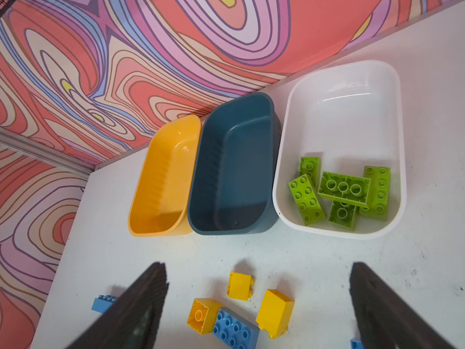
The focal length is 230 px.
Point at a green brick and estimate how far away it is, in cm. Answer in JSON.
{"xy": [310, 209], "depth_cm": 33.2}
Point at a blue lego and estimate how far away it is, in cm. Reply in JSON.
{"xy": [234, 330], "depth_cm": 32.0}
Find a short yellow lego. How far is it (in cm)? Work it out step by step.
Location: (273, 316)
Edges: (260, 309), (289, 319)
Span in pixels = √((289 − 260)² + (319 − 309)²) = 31 px
True span ≈ 4.0 cm
Distance = focal length × true span ÷ span in pixels = 230 × 4.0 ÷ 31 = 29.7 cm
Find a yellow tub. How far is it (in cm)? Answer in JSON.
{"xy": [157, 215], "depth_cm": 52.4}
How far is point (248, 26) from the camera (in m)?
0.45
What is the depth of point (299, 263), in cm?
33.7
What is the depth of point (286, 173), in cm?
35.7
